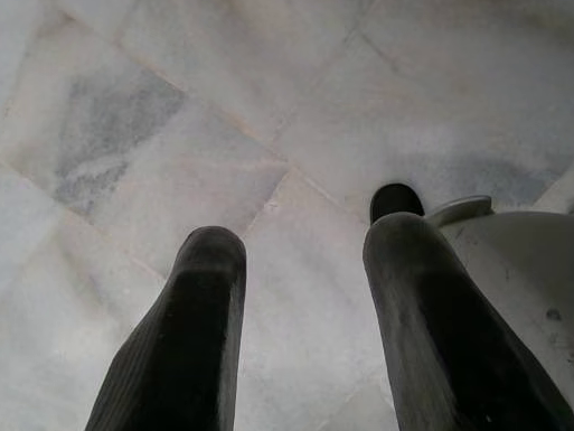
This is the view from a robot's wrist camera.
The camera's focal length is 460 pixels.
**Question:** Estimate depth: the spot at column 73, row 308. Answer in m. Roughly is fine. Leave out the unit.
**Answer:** 0.70

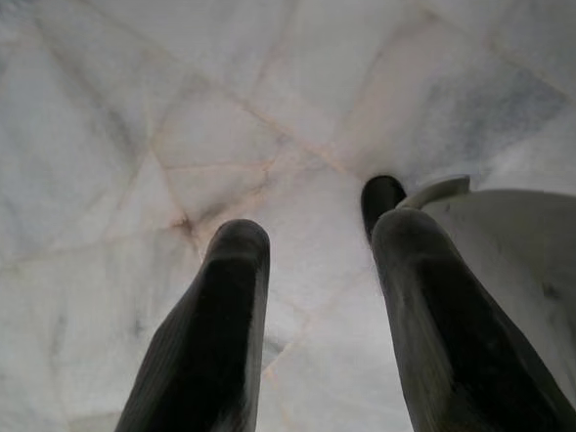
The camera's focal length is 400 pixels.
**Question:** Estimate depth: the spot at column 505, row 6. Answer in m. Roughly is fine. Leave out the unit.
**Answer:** 0.55

